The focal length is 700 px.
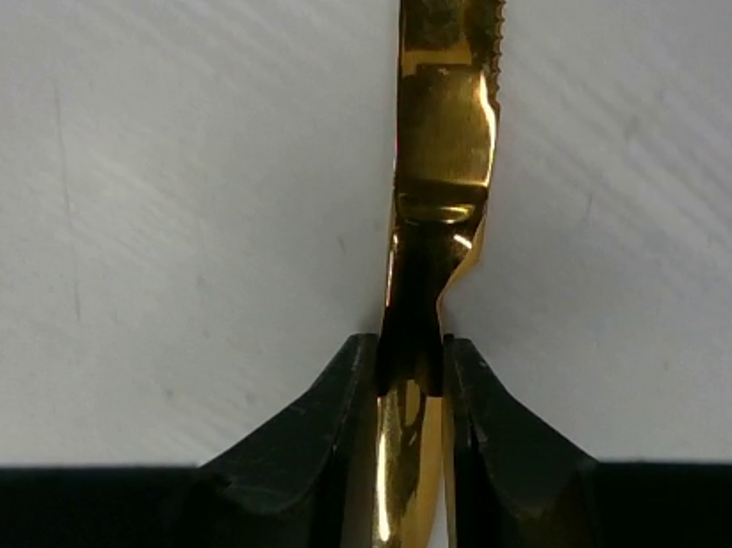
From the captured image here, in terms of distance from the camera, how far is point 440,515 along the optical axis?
15.3 cm

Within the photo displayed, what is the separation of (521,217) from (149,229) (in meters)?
0.07

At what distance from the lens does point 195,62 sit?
0.13 metres

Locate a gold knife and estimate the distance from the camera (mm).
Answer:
(447, 132), 122 mm

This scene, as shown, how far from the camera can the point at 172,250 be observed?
0.468ft

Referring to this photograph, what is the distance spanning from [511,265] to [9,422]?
11.7 centimetres

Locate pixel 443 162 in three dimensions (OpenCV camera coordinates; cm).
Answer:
(1.4, -2.0, 12.4)

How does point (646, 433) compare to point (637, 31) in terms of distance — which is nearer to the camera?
point (637, 31)

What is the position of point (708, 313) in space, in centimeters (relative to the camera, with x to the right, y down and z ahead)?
(7.3, 0.8, 14.5)

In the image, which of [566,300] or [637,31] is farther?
[566,300]

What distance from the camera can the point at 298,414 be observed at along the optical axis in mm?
99

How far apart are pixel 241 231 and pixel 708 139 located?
0.09m

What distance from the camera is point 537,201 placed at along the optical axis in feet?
0.45

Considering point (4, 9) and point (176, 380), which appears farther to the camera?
point (176, 380)

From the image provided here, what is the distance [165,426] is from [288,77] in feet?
0.27

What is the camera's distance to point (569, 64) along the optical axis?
0.411 ft

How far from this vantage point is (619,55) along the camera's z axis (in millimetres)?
124

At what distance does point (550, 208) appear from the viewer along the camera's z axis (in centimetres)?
13.6
